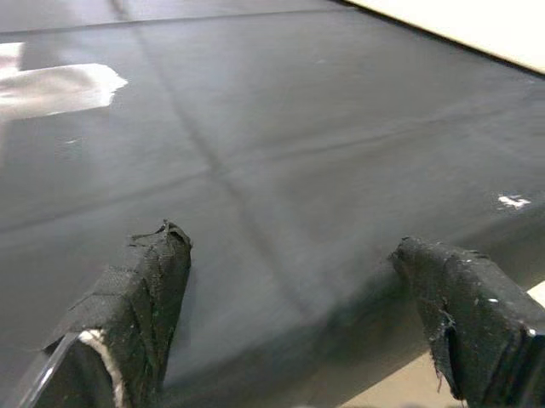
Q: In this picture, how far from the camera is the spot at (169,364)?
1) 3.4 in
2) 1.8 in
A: 1
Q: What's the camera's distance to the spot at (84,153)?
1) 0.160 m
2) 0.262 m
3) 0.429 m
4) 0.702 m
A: 1
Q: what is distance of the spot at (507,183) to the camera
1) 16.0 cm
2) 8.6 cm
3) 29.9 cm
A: 1
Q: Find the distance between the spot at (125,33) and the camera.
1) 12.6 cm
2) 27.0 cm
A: 2
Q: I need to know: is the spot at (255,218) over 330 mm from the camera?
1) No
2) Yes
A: 1
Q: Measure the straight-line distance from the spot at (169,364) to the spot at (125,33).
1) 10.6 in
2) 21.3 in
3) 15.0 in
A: 1
